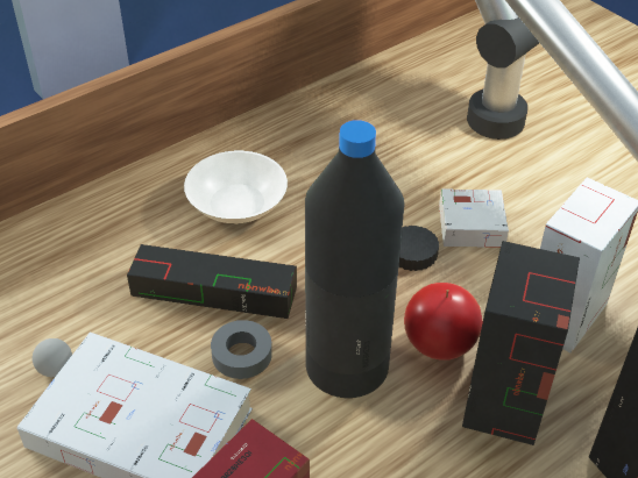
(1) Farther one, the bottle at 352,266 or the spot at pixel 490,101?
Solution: spot at pixel 490,101
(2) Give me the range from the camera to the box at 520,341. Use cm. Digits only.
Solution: 83.1
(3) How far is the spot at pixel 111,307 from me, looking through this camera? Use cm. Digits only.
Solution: 105.2
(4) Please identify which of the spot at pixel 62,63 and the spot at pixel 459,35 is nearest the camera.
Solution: spot at pixel 459,35
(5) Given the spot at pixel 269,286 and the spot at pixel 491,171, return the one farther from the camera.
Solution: spot at pixel 491,171
